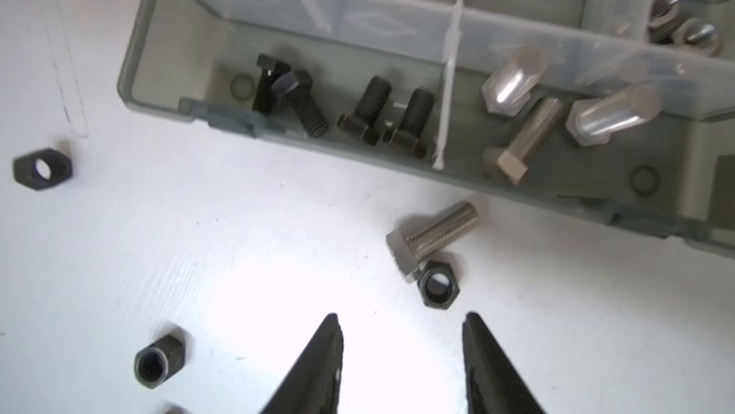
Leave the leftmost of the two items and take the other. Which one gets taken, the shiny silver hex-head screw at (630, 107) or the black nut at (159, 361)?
the shiny silver hex-head screw
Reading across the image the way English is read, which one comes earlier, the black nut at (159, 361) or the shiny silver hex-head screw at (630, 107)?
the black nut
